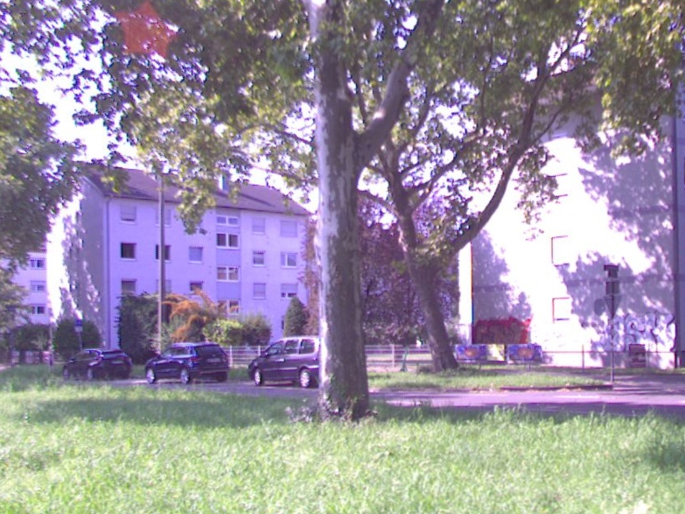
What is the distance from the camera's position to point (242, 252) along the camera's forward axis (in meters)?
77.9

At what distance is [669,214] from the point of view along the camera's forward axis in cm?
3405

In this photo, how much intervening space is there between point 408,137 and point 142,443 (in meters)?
7.42

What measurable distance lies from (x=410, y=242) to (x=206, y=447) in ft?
75.2

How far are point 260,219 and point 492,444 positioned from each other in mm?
71220

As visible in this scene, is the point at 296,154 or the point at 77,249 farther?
the point at 77,249

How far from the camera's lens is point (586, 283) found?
123 feet

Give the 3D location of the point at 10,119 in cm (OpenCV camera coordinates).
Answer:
(-733, -297, 2185)

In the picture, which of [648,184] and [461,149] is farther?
[648,184]

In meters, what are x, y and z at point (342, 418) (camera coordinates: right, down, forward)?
(0.02, 2.08, 11.65)

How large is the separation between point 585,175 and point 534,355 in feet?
30.1

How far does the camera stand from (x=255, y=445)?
376 inches

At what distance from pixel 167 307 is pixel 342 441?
47887 millimetres

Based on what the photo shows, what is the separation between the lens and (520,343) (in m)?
40.4

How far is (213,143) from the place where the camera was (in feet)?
102

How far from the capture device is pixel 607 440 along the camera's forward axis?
8398mm

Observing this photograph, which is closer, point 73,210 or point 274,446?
point 274,446

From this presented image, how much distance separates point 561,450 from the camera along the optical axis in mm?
8189

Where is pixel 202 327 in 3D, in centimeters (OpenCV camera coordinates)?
(-795, 408, 5351)

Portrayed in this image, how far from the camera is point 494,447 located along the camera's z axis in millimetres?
8321

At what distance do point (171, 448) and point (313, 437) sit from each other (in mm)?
1552

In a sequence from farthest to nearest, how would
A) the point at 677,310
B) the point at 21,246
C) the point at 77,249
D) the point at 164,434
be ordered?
the point at 77,249 > the point at 21,246 > the point at 677,310 > the point at 164,434

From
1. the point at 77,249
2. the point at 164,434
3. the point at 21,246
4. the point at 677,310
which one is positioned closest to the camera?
the point at 164,434
